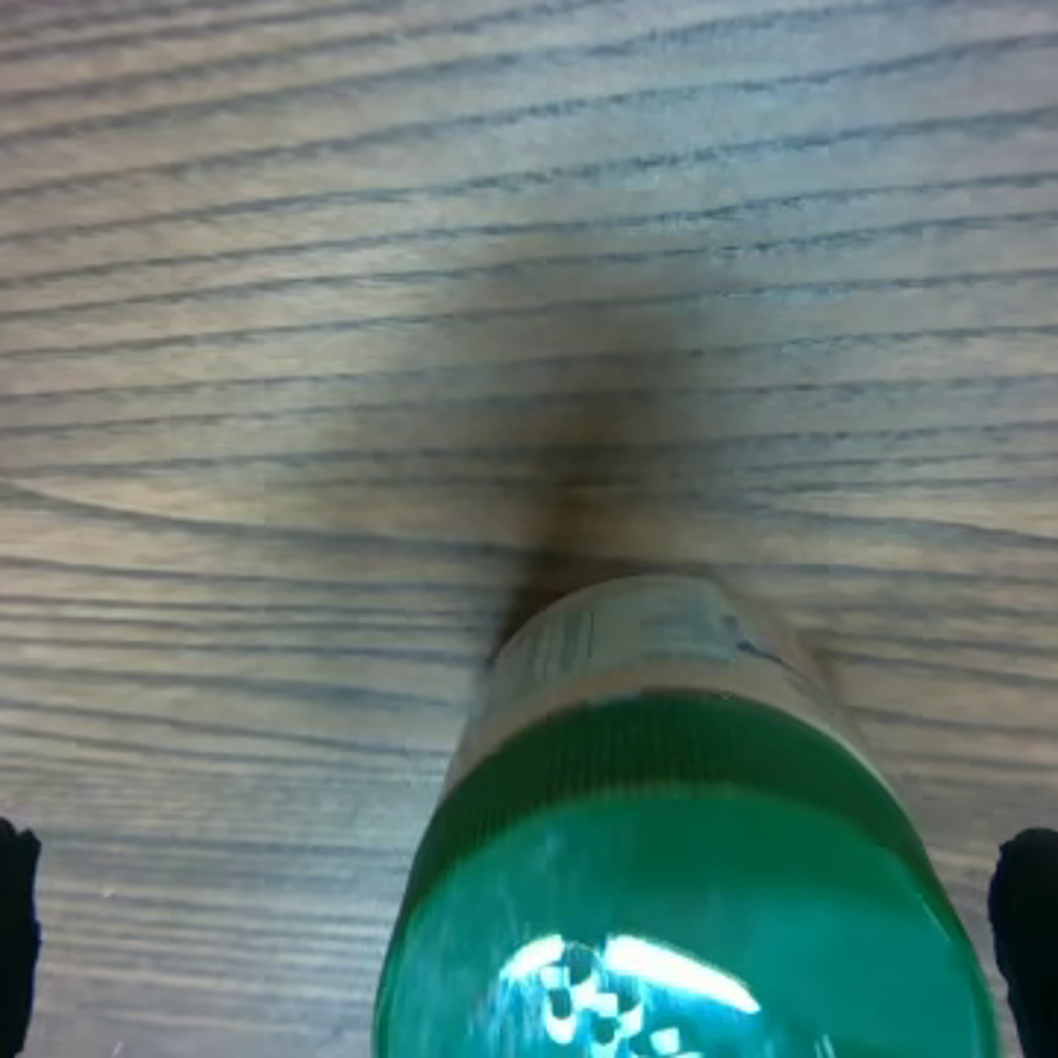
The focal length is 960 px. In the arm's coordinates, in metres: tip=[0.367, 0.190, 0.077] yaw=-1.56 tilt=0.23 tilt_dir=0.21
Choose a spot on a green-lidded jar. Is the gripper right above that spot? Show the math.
Green-lidded jar: at (674, 900)
Going straight down, the gripper lands at: (536, 874)
Gap right in the picture ≈ 0.012 m
Gap up in the picture ≈ 0.003 m
Picture right, in the arm's axes = (cos(yaw), sin(yaw)) = (cos(-1.56), sin(-1.56)) = (0.011, -1.000)
Picture up, in the arm's axes = (-sin(yaw), cos(yaw)) = (1.000, 0.011)
Move = gap right × picture right + gap up × picture up = 0.012 × (0.011, -1.000) + 0.003 × (1.000, 0.011) = (0.003, -0.012) m
Target = tip + move = (0.367, 0.190) + (0.003, -0.012) = (0.370, 0.178) m
Length of the move = √(0.003² + (-0.012)²) = 0.012 m
Lined up (within 0.02 m)? 0.012 < 0.02, so yes
